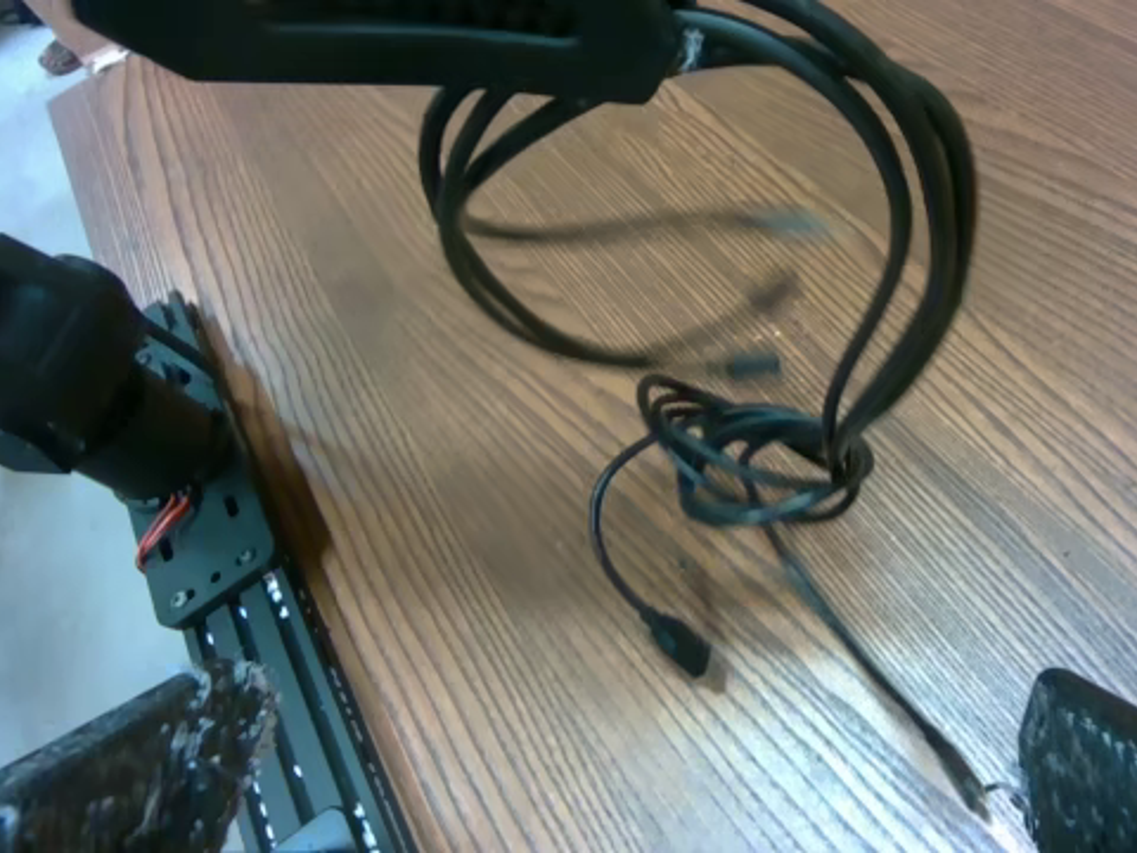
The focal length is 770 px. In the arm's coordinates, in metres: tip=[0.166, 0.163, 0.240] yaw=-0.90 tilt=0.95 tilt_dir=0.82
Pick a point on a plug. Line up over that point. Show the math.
Plug: at (683, 643)
Going straight down, the gripper lands at: (775, 806)
Gap right in the image ~ -0.037 m
Gap up in the image ~ 0.066 m
Image right, in the arm's axes = (cos(yaw), sin(yaw)) = (cos(-0.90), sin(-0.90)) = (0.622, -0.783)
Image up, in the arm's axes = (-sin(yaw), cos(yaw)) = (0.783, 0.622)
Move = gap right * image right + gap up * image up = -0.037 * (0.622, -0.783) + 0.066 * (0.783, 0.622) = (0.029, 0.070) m
New position = tip + move = (0.166, 0.163) + (0.029, 0.070) = (0.195, 0.233) m
Distance to move = sqrt(0.029**2 + 0.070**2) = 0.076 m
Lined up to begin with (within 0.02 m)? 0.076 >= 0.02, so no
